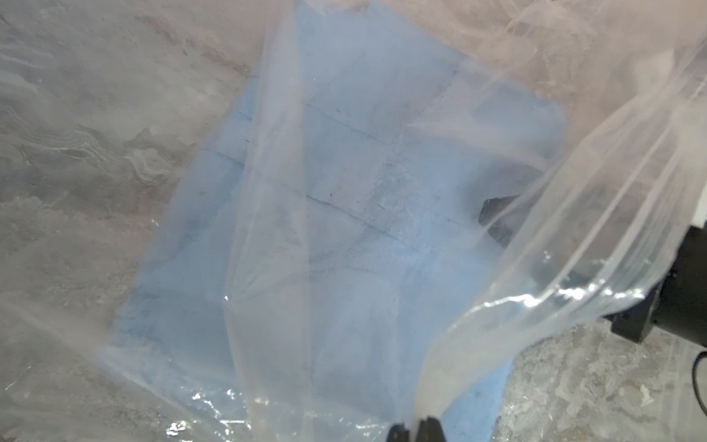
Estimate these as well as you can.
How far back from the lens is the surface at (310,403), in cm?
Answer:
22.7 cm
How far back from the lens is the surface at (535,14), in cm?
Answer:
34.1 cm
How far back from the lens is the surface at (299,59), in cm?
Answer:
30.6 cm
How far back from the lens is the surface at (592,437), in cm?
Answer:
22.8 cm
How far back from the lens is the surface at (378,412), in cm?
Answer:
22.6 cm
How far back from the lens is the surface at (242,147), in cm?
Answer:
27.9 cm
